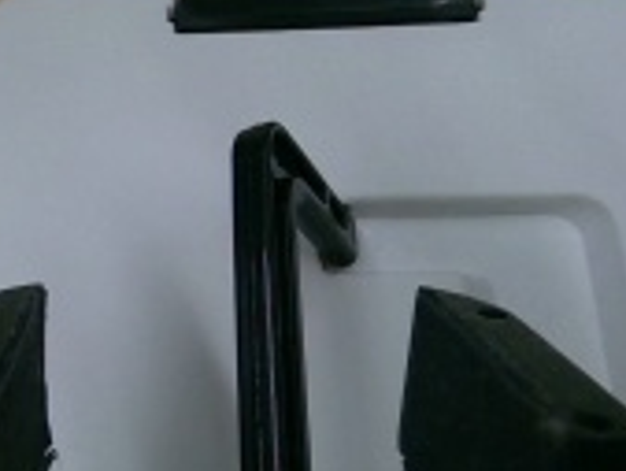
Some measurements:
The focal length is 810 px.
### At what distance from the camera does the point at (531, 1) appear? No need to be exact.
0.21 m

### The point at (487, 127) is how far from the camera? No need to be exact.
0.19 m

### Is the point at (109, 98) at less than 0.1 m from the camera?
no

### Tell me the distance between the camera and the point at (579, 183). No need to be exact.
0.19 m

### Does the gap between the lens and the point at (390, 135) exceed 0.3 m?
no

### Give me the range from the camera to the point at (216, 194). No need to be exact.
0.18 m

### How far from the camera would you say the point at (161, 231) is? No need to be exact.
0.18 m

